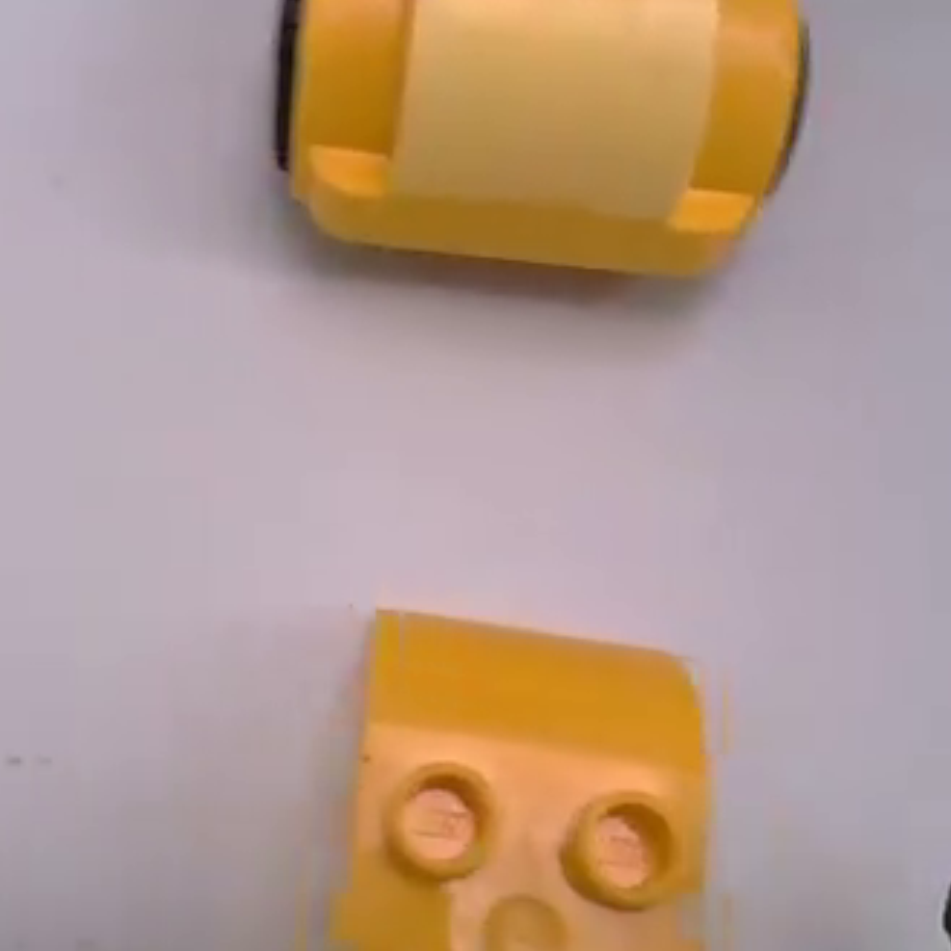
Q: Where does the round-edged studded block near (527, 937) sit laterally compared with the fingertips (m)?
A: right 0.012
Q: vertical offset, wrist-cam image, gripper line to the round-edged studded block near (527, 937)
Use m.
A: down 0.002
